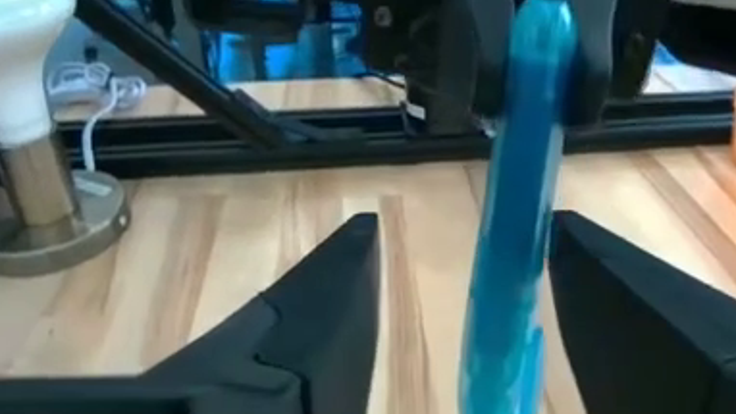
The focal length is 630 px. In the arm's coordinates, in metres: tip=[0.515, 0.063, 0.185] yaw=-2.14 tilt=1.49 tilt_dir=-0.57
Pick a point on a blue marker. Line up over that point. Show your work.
Blue marker: pixel (503, 337)
Going straight down, the gripper lands at: (477, 244)
Gap right in the picture ≈ 0.003 m
Gap up in the picture ≈ -0.011 m
Picture right, in the arm's axes = (cos(yaw), sin(yaw)) = (cos(-2.14), sin(-2.14)) = (-0.539, -0.842)
Picture up, in the arm's axes = (-sin(yaw), cos(yaw)) = (0.842, -0.539)
Move = gap right · picture right + gap up · picture up = 0.003 · (-0.539, -0.842) + (-0.011) · (0.842, -0.539) = (-0.011, 0.003) m
Target = tip + move = (0.515, 0.063) + (-0.011, 0.003) = (0.504, 0.066) m
Distance to move = √((-0.011)² + 0.003²) = 0.011 m
Lined up to begin with (within 0.02 m)? 0.011 < 0.02, so yes
